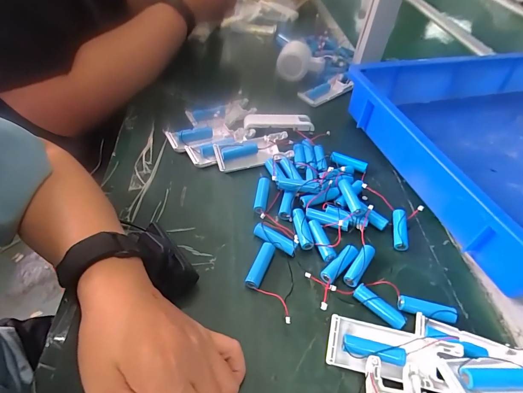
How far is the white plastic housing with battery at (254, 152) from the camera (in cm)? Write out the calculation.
Edges: (213, 150), (287, 137)
Real span: about 10.2 cm
Span in the image = sqrt((287 - 213)^2 + (150 - 137)^2) = 75 px
Focal length: about 320 px
Depth = focal length * real span / span in the image = 320 * 10.2 / 75 = 43.5 cm
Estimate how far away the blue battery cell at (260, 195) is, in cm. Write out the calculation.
Edges: (264, 177), (258, 213)
Real span: about 4.5 cm
Span in the image = sqrt((264 - 258)^2 + (213 - 177)^2) = 36 px
Depth = focal length * real span / span in the image = 320 * 4.5 / 36 = 40.0 cm
